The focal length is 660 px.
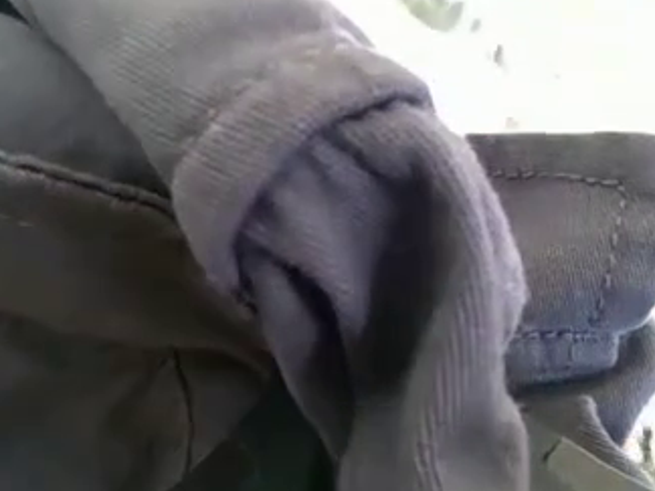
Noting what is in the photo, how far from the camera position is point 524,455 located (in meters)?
0.067

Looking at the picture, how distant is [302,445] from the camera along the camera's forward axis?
0.072 m

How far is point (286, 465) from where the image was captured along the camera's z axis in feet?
0.218

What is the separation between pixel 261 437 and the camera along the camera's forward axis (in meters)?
0.073

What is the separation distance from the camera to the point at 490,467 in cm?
6.5

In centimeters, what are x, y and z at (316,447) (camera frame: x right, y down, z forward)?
(-0.1, 2.3, 7.4)

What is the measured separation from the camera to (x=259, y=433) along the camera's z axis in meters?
0.074

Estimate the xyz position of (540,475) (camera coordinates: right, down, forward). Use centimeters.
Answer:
(2.2, 2.4, 6.6)

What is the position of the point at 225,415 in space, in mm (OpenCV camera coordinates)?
(-18, 30, 112)

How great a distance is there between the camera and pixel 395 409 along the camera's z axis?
6.8cm

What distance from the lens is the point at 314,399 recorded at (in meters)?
0.076

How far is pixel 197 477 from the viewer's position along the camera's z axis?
64 mm
